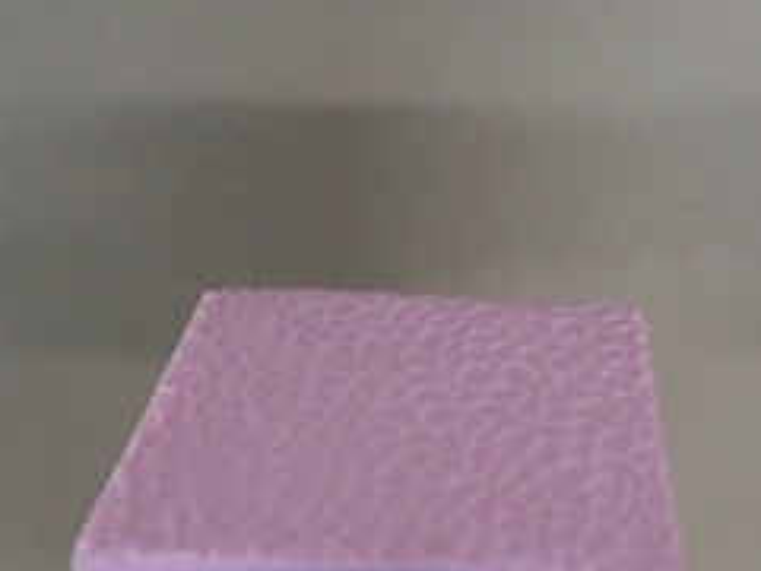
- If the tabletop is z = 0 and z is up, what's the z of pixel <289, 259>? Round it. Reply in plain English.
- Measured up from the tabletop, pixel <289, 259> is at 0cm.
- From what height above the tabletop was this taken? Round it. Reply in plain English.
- The lens's height over the tabletop is 25cm.
